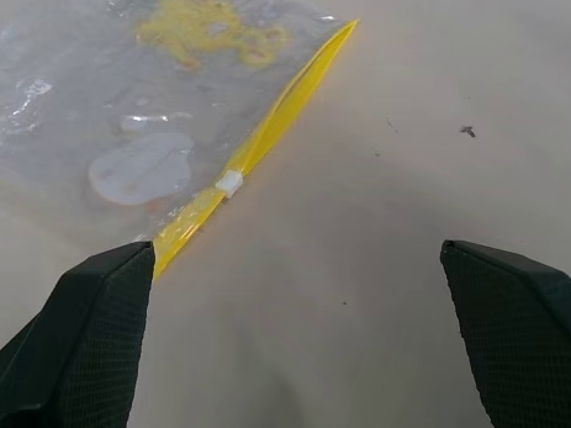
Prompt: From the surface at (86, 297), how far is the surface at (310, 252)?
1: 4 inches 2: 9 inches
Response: 1: 4 inches

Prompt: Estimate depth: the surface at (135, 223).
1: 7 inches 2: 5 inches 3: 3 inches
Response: 1: 7 inches

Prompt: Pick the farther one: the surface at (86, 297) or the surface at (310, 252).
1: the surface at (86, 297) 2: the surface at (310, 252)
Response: 2: the surface at (310, 252)

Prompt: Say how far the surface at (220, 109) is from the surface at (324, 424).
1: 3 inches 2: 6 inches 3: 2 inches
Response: 2: 6 inches

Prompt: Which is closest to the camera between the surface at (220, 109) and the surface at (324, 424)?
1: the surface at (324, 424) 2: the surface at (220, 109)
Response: 1: the surface at (324, 424)

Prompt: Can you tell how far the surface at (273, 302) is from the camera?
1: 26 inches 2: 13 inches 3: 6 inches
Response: 3: 6 inches

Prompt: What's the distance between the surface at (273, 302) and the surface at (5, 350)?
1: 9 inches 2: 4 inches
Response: 2: 4 inches

